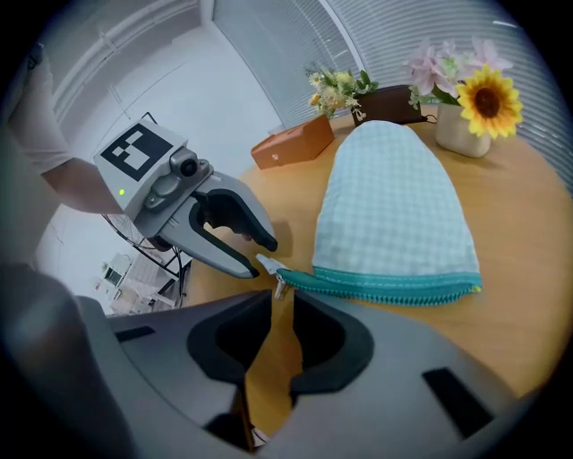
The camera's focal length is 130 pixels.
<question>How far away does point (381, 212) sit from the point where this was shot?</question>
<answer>10.0 centimeters</answer>
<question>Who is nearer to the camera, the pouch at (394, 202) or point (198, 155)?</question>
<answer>the pouch at (394, 202)</answer>
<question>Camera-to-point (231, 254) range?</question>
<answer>11.8 centimeters</answer>
